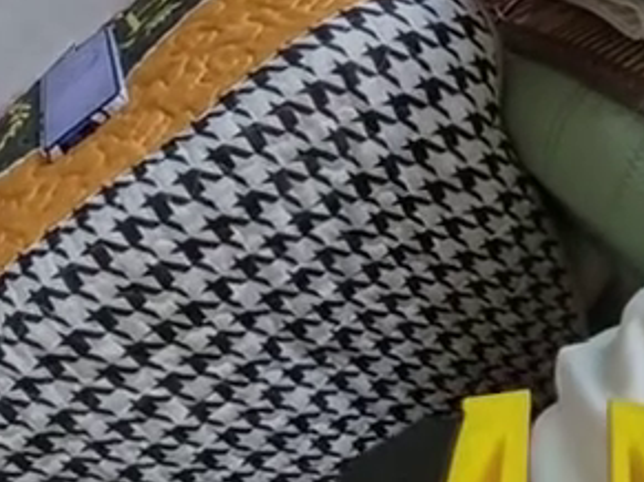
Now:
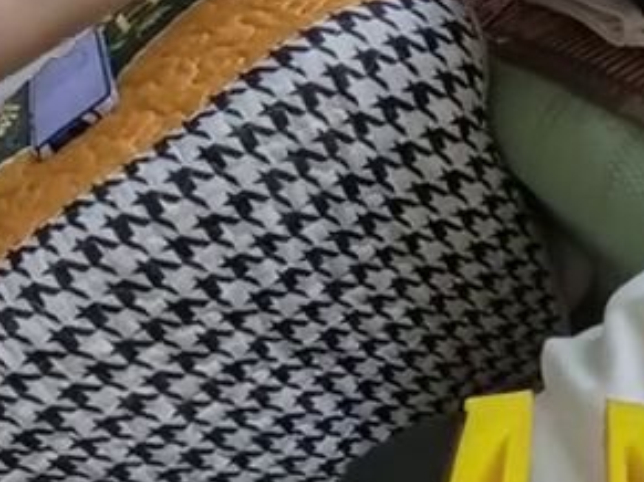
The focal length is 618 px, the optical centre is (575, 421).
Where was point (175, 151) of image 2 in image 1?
[184, 152]
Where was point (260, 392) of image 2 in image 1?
[273, 392]
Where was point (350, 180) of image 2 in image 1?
[362, 178]
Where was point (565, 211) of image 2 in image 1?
[581, 208]
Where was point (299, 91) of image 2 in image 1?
[308, 90]
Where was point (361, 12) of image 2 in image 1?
[371, 7]
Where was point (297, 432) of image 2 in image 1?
[312, 431]
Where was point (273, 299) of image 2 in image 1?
[284, 299]
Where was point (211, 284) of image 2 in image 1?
[221, 285]
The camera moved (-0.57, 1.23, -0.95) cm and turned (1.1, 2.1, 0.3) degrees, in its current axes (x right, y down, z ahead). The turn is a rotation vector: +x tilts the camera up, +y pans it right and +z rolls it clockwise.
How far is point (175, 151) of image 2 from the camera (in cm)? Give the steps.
In image 1: (184, 152)
Lens distortion: too large to triangulate
Depth by eye ≈ 39.2 cm
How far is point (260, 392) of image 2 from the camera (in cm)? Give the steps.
In image 1: (273, 392)
Lens distortion: too large to triangulate
Depth by eye ≈ 54.4 cm
